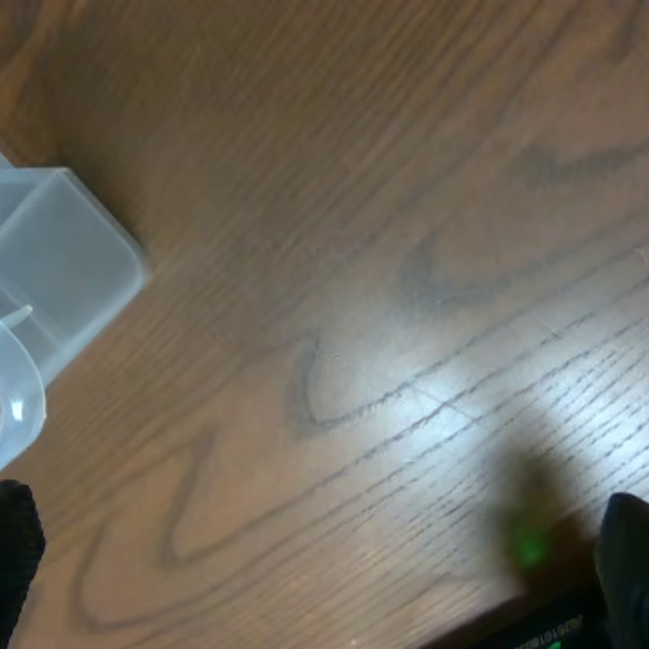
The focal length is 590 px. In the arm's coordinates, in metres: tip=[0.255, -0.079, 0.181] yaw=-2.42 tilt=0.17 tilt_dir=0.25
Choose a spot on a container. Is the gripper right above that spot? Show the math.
Container: pixel (4, 255)
Spot straight below the gripper: (373, 256)
Gap right in the picture ≈ -0.191 m
Gap up in the picture ≈ -0.008 m
Picture right, in the arm's axes = (cos(yaw), sin(yaw)) = (cos(-2.42), sin(-2.42)) = (-0.751, -0.661)
Picture up, in the arm's axes = (-sin(yaw), cos(yaw)) = (0.661, -0.751)
Move = gap right * picture right + gap up * picture up = -0.191 * (-0.751, -0.661) + (-0.008) * (0.661, -0.751) = (0.138, 0.132) m
Goal = tip + move = (0.255, -0.079) + (0.138, 0.132) = (0.393, 0.053) m
Length of the move = sqrt(0.138^2 + 0.132^2) = 0.191 m
Lined up (within 0.02 m)? 0.191 >= 0.02, so no
